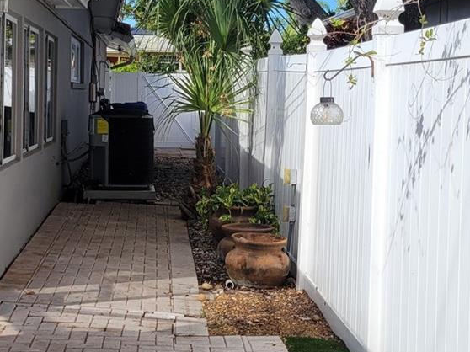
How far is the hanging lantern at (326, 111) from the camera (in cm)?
586.3
